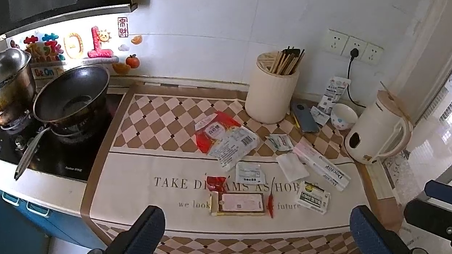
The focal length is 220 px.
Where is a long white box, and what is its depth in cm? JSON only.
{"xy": [323, 164], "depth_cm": 66.0}
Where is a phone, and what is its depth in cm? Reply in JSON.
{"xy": [304, 117], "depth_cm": 81.7}
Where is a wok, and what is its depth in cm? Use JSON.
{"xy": [70, 99], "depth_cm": 59.3}
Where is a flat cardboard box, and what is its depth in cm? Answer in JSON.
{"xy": [242, 204], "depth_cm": 53.6}
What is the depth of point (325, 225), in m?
0.543
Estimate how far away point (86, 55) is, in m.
0.646
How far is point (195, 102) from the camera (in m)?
0.776
